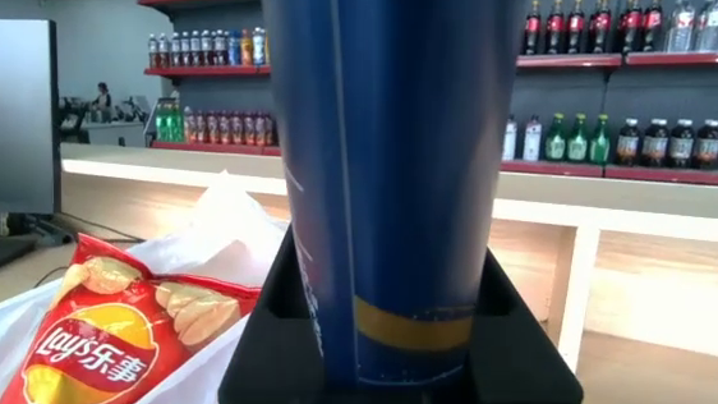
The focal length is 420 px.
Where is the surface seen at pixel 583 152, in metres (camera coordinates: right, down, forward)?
(0.850, -0.186, 1.599)

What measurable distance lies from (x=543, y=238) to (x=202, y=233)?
13.34 inches

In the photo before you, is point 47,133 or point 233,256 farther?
point 47,133

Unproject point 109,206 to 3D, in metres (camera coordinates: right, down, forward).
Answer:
(-0.422, 0.008, 0.691)

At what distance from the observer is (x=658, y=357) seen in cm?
40.7

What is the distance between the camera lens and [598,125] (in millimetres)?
1586

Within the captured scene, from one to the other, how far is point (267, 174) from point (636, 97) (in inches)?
64.59

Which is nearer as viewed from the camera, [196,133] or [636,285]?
[636,285]

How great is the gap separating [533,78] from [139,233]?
1.602 meters

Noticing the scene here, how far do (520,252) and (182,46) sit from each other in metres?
2.001

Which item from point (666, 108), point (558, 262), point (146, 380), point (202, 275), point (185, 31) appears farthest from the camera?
point (185, 31)

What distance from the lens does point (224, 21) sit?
6.669 feet

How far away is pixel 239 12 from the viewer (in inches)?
78.44

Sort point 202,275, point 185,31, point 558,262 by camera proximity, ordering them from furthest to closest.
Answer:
point 185,31
point 558,262
point 202,275

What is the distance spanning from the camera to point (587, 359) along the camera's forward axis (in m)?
0.413

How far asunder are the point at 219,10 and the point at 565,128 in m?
1.677

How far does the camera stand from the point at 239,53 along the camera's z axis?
1.967 metres

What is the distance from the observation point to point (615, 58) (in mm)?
1464

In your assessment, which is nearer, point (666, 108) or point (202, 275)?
point (202, 275)

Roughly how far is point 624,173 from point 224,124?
167.6cm

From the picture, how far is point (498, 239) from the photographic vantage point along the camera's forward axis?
18.16 inches

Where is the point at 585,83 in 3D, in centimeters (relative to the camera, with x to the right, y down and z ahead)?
(89.3, -46.5, 166.5)

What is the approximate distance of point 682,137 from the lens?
1.451m
